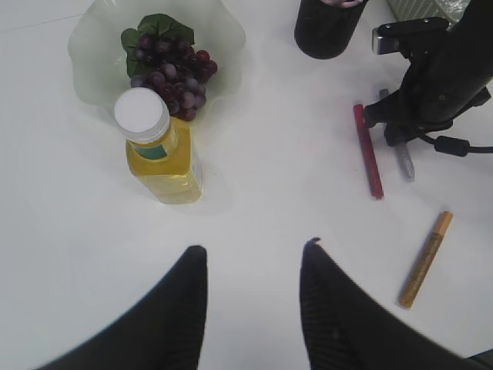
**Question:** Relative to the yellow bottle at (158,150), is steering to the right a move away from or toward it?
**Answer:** Away from.

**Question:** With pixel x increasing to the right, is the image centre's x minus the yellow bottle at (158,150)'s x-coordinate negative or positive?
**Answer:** Positive.

